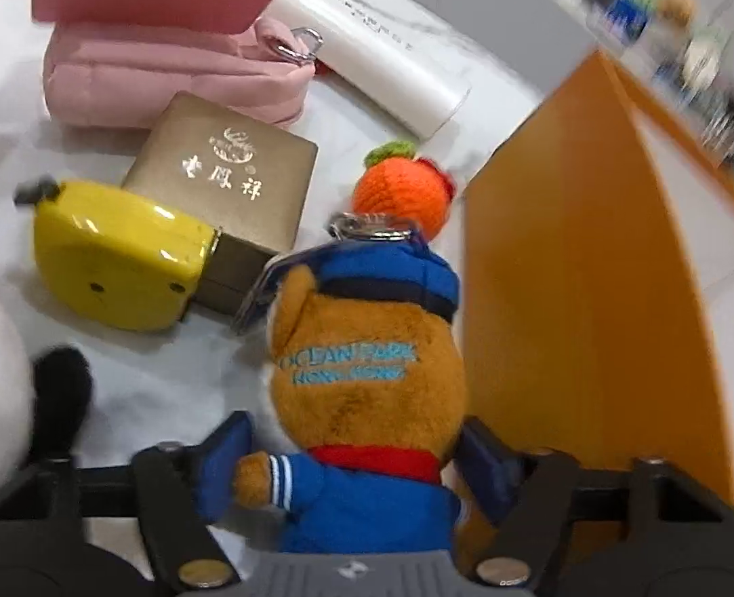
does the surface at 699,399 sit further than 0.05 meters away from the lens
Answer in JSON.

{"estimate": true}

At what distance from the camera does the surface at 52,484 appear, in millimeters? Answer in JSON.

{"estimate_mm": 72}

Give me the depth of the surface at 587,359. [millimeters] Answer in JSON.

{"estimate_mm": 147}

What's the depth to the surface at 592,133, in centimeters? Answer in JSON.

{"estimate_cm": 18.8}

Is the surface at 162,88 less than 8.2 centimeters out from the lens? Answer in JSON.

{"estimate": false}

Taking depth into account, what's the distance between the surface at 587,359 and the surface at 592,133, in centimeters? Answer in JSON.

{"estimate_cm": 10.0}

